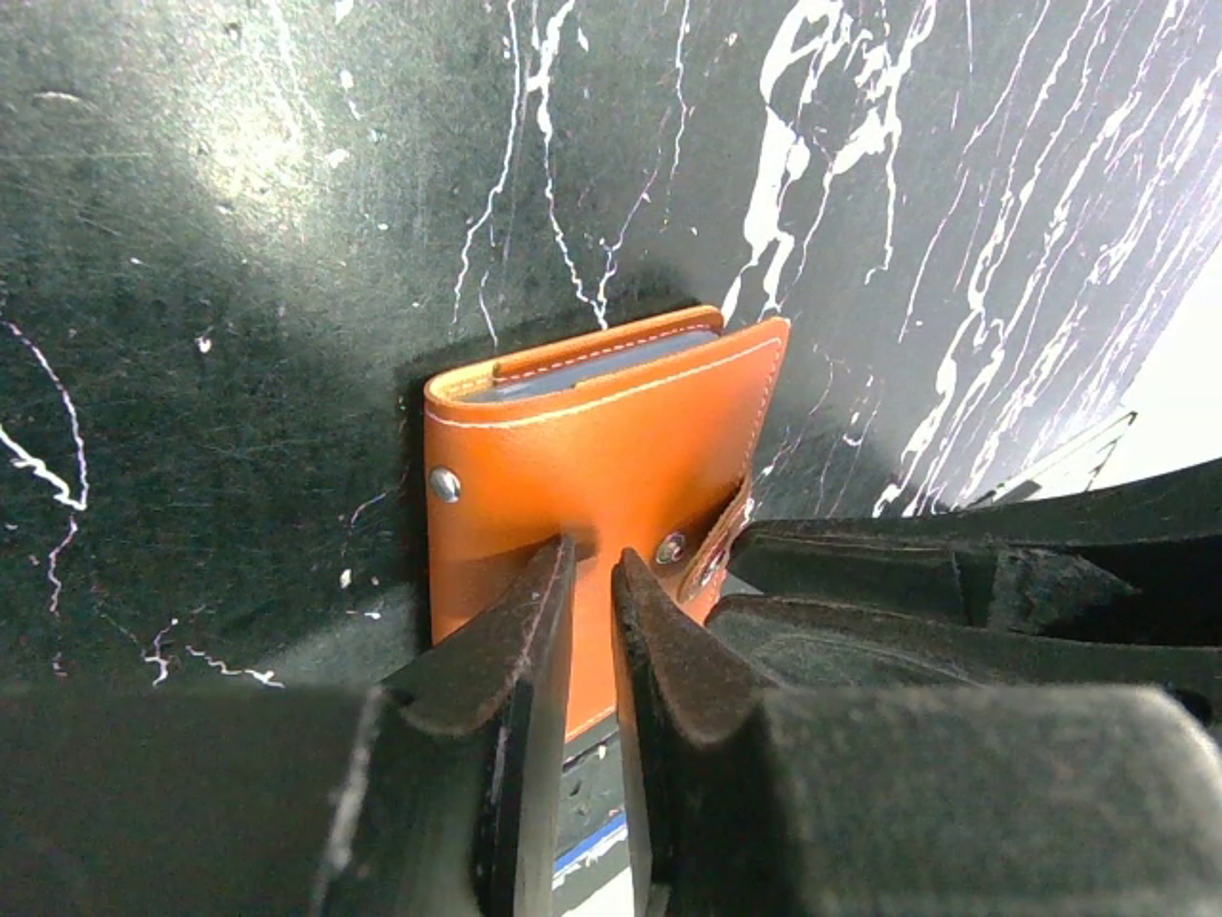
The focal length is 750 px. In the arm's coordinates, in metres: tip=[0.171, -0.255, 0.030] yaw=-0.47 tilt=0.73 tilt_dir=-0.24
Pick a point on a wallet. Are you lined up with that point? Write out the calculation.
Wallet: pixel (594, 449)
Spot straight below the gripper: (582, 554)
Error right in the picture ≈ 0.003 m
Error up in the picture ≈ 0.026 m
Picture right, in the arm's axes = (cos(yaw), sin(yaw)) = (cos(-0.47), sin(-0.47)) = (0.892, -0.453)
Picture up, in the arm's axes = (-sin(yaw), cos(yaw)) = (0.453, 0.892)
Move = error right × picture right + error up × picture up = 0.003 × (0.892, -0.453) + 0.026 × (0.453, 0.892) = (0.014, 0.022) m
Target = tip + move = (0.171, -0.255) + (0.014, 0.022) = (0.185, -0.233) m
Distance to move = √(0.014² + 0.022²) = 0.026 m
Lined up (within 0.02 m)? 0.026 ≥ 0.02, so no
